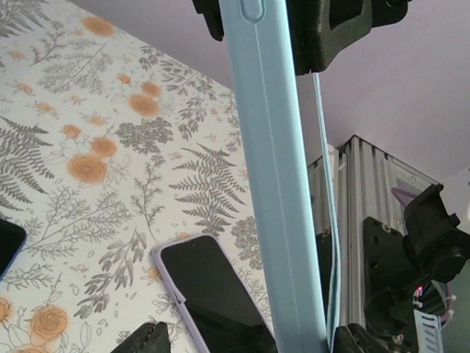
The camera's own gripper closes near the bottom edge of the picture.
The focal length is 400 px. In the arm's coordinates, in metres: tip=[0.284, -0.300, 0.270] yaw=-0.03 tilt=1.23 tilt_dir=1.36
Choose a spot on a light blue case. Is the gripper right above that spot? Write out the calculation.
Light blue case: at (252, 0)
Spot straight below the gripper: (252, 345)
Offset right in the picture ≈ -0.029 m
Offset up in the picture ≈ 0.032 m
Picture right, in the arm's axes = (cos(yaw), sin(yaw)) = (cos(-0.03), sin(-0.03)) = (1.000, -0.030)
Picture up, in the arm's axes = (-sin(yaw), cos(yaw)) = (0.030, 1.000)
Move = offset right × picture right + offset up × picture up = -0.029 × (1.000, -0.030) + 0.032 × (0.030, 1.000) = (-0.028, 0.033) m
New position = tip + move = (0.284, -0.300) + (-0.028, 0.033) = (0.256, -0.267) m
Distance to move = √((-0.028)² + 0.033²) = 0.043 m
Lined up (within 0.02 m)? 0.043 ≥ 0.02, so no
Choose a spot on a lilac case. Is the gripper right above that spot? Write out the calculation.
Lilac case: at (158, 248)
Spot straight below the gripper: (252, 345)
Offset right in the picture ≈ 0.018 m (measured in the arm's xy plane; from this camera angle, the point appears left of the landing spot)
Offset up in the picture ≈ 0.206 m
Picture right, in the arm's axes = (cos(yaw), sin(yaw)) = (cos(-0.03), sin(-0.03)) = (1.000, -0.030)
Picture up, in the arm's axes = (-sin(yaw), cos(yaw)) = (0.030, 1.000)
Move = offset right × picture right + offset up × picture up = 0.018 × (1.000, -0.030) + 0.206 × (0.030, 1.000) = (0.024, 0.205) m
New position = tip + move = (0.284, -0.300) + (0.024, 0.205) = (0.308, -0.095) m
Distance to move = √(0.024² + 0.205²) = 0.206 m
Lined up (within 0.02 m)? 0.206 ≥ 0.02, so no
